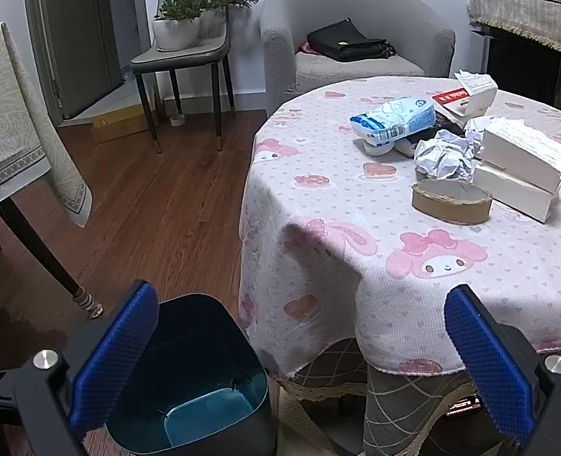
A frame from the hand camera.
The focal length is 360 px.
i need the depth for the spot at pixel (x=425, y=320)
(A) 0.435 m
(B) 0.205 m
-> (B)
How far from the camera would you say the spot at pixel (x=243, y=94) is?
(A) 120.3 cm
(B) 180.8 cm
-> (B)
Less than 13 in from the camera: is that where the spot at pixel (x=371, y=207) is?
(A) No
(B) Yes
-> (B)
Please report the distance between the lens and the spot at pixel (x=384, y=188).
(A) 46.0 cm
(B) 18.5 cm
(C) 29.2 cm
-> (C)
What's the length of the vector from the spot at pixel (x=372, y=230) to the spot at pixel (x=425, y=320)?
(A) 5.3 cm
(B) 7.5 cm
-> (B)
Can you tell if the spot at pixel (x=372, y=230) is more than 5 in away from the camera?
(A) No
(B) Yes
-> (B)
